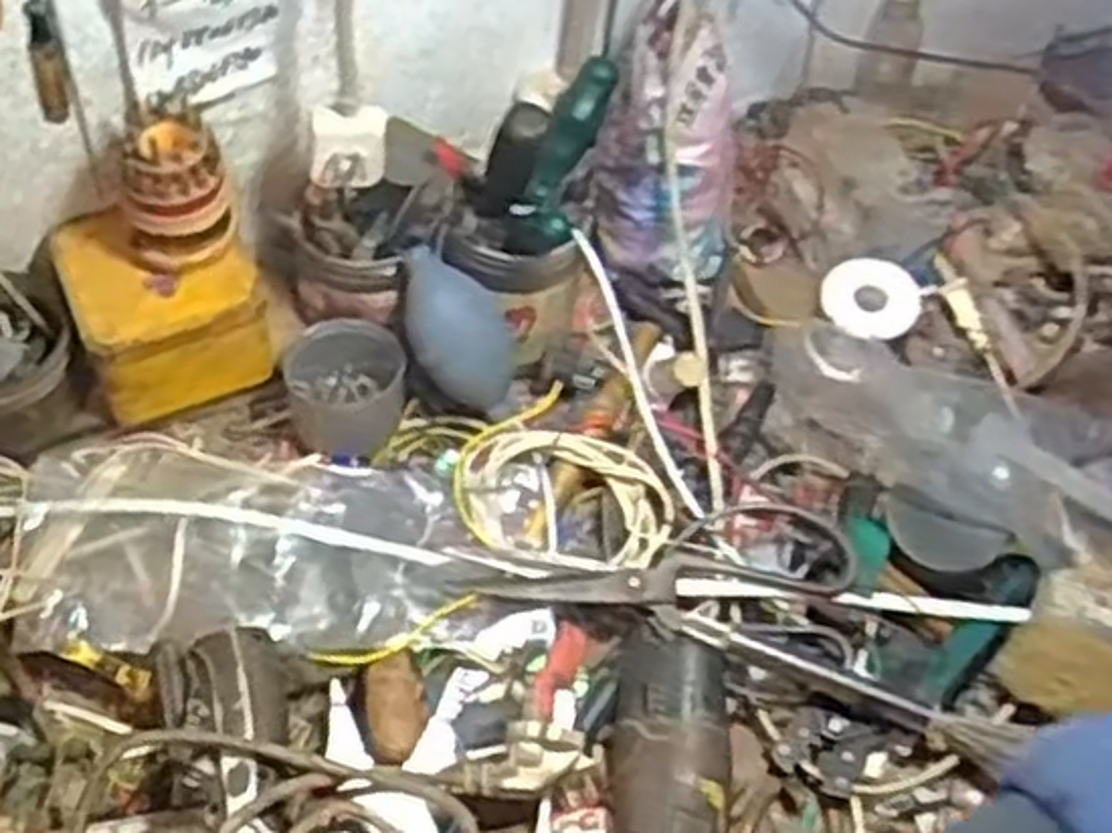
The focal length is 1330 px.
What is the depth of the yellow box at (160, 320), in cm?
75.7
